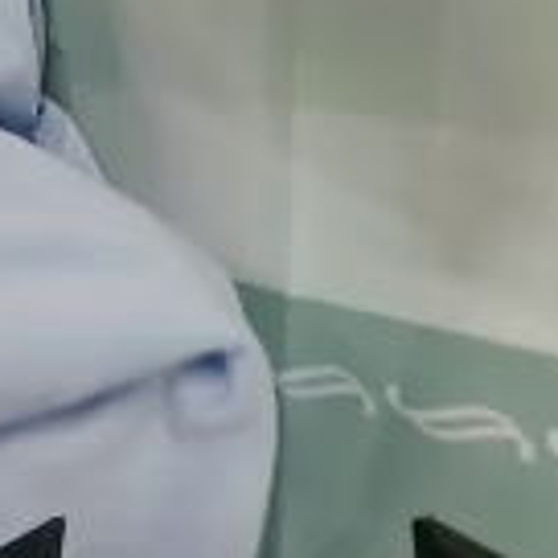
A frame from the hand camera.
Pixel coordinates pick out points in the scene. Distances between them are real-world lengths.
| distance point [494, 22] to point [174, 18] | 3.1 inches. |
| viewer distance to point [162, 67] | 9.3 inches. |
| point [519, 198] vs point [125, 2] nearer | Point [519, 198]. |
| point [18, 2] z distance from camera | 9.5 inches. |
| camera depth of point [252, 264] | 9.2 inches. |
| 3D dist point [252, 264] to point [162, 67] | 2.1 inches. |
